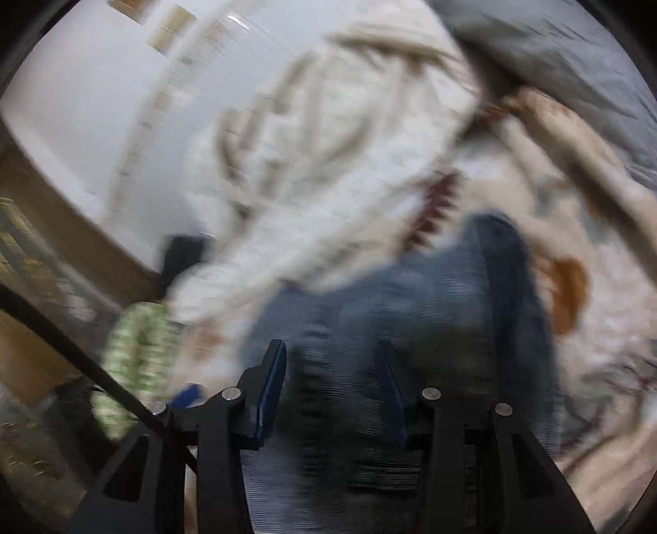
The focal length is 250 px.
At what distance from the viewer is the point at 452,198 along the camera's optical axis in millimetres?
246

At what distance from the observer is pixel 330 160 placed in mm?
373

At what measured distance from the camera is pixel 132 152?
68.7 cm

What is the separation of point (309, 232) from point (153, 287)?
117.8 cm

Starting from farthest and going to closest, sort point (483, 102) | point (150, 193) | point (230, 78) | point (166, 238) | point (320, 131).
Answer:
1. point (166, 238)
2. point (150, 193)
3. point (230, 78)
4. point (320, 131)
5. point (483, 102)

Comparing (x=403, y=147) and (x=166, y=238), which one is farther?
(x=166, y=238)

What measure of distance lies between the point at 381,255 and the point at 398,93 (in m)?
0.258

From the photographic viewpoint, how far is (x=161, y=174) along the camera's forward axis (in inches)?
30.72

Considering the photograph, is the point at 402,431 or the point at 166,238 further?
the point at 166,238

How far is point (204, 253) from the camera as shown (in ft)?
2.022

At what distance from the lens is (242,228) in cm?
50.0

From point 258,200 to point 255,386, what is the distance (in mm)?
448

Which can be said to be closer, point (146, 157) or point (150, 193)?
point (146, 157)

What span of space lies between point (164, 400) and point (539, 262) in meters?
0.667

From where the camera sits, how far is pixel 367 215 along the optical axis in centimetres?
32.4

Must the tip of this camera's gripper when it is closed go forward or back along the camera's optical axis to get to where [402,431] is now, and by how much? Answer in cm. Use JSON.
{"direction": "back", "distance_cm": 6.0}

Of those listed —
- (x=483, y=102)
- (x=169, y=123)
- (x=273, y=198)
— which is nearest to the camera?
(x=483, y=102)

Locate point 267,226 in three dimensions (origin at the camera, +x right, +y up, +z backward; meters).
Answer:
(-0.114, 0.105, -0.457)

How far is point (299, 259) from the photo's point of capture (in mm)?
367

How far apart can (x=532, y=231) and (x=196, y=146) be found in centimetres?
56.7

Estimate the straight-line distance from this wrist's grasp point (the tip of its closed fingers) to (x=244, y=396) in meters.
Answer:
0.060

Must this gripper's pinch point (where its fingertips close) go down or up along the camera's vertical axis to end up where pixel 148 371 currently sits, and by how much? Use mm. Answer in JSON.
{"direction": "down", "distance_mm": 179}

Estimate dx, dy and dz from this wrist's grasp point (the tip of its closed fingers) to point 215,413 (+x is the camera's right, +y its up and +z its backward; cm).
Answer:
(-3.7, -0.6, 6.2)

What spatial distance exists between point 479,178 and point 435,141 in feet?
0.283

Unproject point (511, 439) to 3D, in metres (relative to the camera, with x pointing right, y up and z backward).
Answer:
(0.057, -0.049, -0.051)

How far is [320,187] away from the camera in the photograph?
1.301 ft

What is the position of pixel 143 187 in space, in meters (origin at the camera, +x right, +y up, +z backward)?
(-0.806, 0.412, -0.829)
